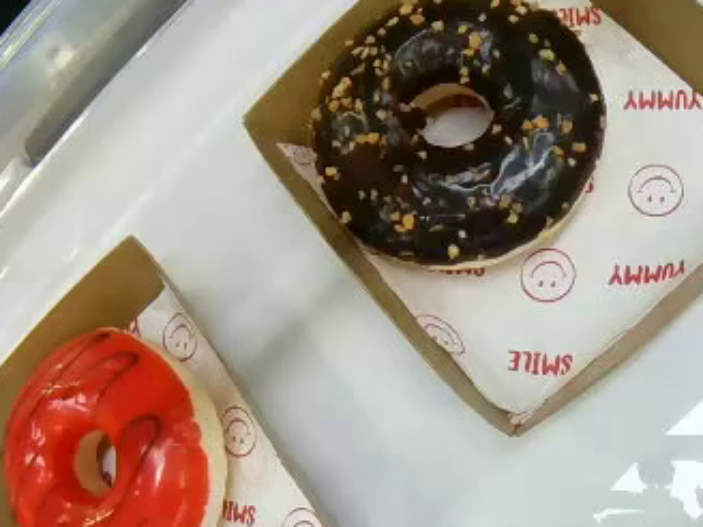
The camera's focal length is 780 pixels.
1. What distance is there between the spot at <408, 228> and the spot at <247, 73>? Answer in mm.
108mm
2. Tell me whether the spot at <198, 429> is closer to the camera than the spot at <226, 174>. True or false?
true
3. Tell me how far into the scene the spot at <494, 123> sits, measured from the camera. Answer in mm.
226mm
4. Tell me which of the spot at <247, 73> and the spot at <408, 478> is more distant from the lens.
the spot at <247, 73>
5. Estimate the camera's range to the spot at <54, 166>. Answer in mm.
320mm
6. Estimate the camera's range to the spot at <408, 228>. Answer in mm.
228mm
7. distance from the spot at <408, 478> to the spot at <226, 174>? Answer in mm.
129mm
